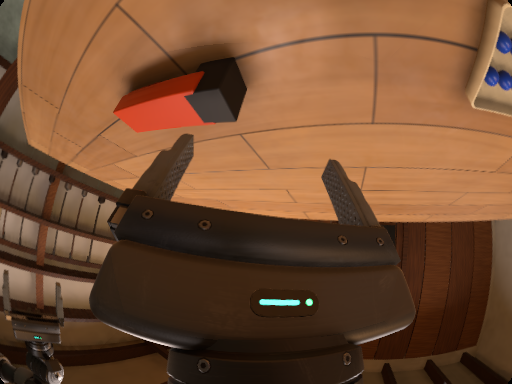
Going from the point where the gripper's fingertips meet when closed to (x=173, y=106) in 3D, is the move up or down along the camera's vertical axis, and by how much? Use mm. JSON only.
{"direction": "up", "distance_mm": 53}

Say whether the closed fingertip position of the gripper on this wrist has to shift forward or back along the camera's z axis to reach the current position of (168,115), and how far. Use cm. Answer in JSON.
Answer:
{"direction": "forward", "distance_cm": 2.3}

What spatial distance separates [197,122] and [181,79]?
0.048 m

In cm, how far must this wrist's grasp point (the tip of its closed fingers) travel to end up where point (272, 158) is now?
18.8

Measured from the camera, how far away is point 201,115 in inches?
6.60

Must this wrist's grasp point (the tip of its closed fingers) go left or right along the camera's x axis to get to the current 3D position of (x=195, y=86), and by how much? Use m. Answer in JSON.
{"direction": "left", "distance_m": 0.056}

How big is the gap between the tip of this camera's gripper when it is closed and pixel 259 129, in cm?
12.2

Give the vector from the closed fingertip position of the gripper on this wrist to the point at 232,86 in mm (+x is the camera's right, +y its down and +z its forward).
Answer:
(-26, -65, 1)

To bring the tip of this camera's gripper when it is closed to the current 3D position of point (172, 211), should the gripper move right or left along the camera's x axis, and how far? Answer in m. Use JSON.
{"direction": "left", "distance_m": 0.034}

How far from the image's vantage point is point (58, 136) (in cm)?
32.8

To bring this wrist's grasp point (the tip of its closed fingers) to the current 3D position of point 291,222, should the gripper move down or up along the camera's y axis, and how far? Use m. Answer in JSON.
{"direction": "down", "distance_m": 0.040}

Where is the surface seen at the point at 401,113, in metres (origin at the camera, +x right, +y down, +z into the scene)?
(0.166, -0.090, 0.160)

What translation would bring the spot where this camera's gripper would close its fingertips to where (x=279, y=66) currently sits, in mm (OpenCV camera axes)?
(17, -88, 1)

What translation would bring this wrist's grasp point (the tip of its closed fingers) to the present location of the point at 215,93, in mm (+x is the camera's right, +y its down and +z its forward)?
(-37, -50, -14)

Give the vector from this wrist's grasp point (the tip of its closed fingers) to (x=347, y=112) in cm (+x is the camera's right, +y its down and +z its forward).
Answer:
(10.0, -6.2, 3.9)

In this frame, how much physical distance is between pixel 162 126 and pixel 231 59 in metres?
0.110

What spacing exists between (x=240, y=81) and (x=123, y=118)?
151 mm

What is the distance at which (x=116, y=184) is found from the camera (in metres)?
0.812

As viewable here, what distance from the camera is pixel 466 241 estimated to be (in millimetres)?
1709

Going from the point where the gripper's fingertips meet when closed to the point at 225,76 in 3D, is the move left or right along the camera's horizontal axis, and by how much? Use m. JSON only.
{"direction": "left", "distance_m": 0.030}
